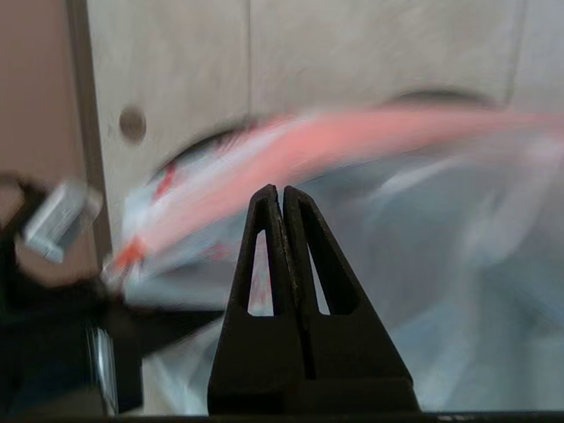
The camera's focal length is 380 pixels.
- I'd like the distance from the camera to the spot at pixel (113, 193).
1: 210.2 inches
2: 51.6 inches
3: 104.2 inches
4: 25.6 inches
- 4
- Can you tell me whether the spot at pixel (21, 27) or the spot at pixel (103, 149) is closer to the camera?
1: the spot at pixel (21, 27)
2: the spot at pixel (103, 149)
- 1
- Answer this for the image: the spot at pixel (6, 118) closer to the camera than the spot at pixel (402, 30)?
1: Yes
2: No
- 2
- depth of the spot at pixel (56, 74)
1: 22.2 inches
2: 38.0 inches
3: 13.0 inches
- 1
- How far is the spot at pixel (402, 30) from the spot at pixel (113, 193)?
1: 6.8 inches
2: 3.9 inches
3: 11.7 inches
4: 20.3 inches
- 4
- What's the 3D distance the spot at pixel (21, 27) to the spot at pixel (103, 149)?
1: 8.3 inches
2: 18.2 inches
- 1
